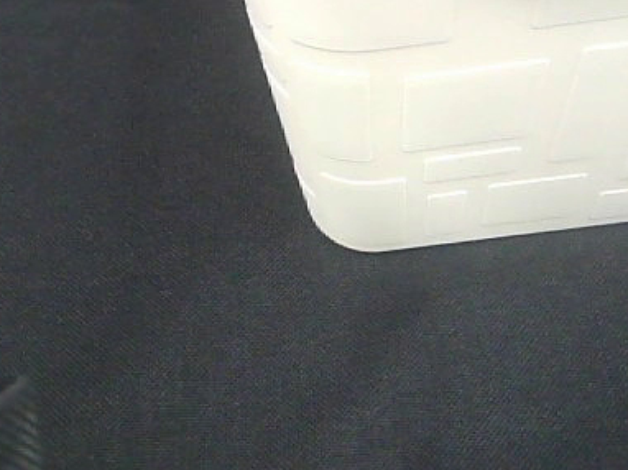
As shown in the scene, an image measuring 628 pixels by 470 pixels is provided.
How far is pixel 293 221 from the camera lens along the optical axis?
15.72 inches

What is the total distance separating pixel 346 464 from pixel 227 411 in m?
0.055

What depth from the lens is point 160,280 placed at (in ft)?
1.272

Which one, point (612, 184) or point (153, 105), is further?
point (153, 105)

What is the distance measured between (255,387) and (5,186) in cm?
17.3

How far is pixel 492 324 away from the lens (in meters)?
0.362

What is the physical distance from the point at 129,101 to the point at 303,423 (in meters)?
0.207

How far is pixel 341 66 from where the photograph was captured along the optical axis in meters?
0.259

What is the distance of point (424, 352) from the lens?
0.358 metres

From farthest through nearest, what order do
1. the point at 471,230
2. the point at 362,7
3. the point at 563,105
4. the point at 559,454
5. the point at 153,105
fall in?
the point at 153,105, the point at 471,230, the point at 559,454, the point at 563,105, the point at 362,7

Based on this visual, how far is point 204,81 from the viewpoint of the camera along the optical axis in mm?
453

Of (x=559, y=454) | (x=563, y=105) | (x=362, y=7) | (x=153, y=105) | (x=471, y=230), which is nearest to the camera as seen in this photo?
(x=362, y=7)

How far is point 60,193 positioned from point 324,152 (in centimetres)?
17.1

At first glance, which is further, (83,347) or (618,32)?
(83,347)

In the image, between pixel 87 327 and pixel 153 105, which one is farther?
pixel 153 105

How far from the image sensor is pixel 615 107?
0.953 feet

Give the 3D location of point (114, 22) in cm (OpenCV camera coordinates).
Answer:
(-11.6, -12.4, 48.3)

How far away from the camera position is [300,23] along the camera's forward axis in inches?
9.64

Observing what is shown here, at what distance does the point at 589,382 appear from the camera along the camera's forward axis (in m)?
0.345

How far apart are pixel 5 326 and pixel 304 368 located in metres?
0.139

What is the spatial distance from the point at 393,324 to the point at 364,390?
3.3 cm

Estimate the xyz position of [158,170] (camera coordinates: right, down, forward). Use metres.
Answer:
(-0.079, -0.033, 0.422)

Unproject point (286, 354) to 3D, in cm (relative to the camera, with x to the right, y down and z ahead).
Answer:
(-1.2, 5.2, 36.3)
